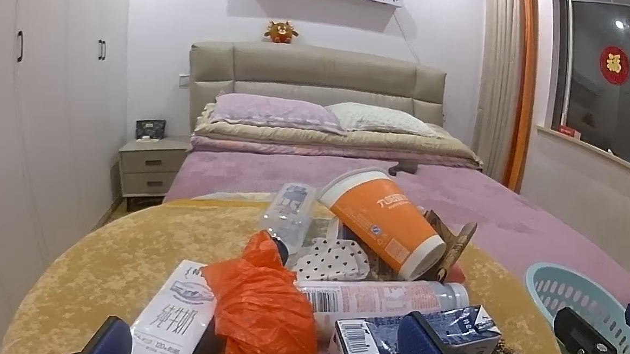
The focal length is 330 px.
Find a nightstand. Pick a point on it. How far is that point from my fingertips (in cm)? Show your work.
Where the fingertips would meet: at (265, 313), depth: about 13.1 cm
Nightstand: at (150, 164), depth: about 206.8 cm
Forward = object depth - fingertip depth = 206.8 - 13.1 = 193.7 cm
Right of the fingertips: about -75.6 cm
Down from the fingertips: about -44.6 cm
Total distance = sqrt(forward^2 + right^2 + down^2) = sqrt(193.7^2 + (-75.6)^2 + (-44.6)^2) = 212.7 cm
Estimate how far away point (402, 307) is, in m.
0.251
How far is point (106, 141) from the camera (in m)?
1.918
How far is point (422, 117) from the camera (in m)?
2.219
